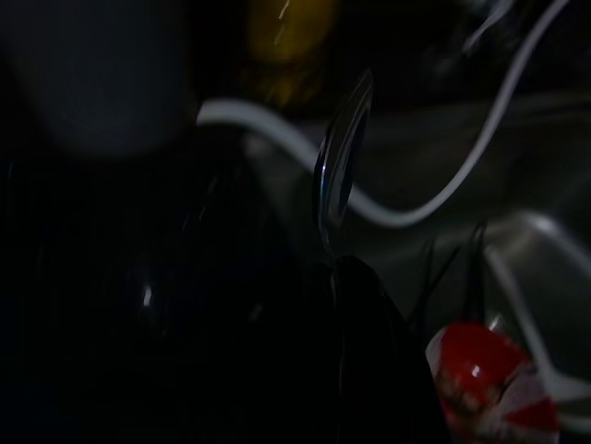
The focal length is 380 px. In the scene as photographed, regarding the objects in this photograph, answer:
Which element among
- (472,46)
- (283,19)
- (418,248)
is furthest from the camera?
(418,248)

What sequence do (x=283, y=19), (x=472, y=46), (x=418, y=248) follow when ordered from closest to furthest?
(x=283, y=19) < (x=472, y=46) < (x=418, y=248)

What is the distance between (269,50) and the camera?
31.1cm

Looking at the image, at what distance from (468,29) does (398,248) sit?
0.828 ft

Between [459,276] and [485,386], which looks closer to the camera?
[485,386]

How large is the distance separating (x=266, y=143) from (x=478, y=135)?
25.3cm

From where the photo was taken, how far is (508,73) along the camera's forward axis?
39.1 centimetres

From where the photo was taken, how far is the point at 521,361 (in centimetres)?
34.5

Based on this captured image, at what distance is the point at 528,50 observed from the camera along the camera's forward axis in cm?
37.1

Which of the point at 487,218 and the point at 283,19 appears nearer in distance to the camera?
the point at 283,19

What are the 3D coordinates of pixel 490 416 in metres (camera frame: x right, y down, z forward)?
(0.170, 0.170, 0.324)

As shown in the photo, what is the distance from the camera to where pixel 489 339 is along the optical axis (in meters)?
0.36

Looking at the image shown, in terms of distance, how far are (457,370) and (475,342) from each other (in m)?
0.04

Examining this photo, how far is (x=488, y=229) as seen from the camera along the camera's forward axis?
0.52 m

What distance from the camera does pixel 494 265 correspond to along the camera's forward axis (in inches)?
19.60

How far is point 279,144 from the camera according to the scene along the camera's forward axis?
0.974 feet

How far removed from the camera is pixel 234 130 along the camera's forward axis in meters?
0.28

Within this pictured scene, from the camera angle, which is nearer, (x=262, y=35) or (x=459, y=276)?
(x=262, y=35)

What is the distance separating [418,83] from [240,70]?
0.18m

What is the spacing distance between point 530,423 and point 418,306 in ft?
0.52

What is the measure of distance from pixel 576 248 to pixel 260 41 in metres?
0.52

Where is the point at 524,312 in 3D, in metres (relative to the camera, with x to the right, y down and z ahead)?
(0.283, 0.111, 0.460)

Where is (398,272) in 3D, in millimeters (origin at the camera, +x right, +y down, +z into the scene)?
(126, 62, 463)
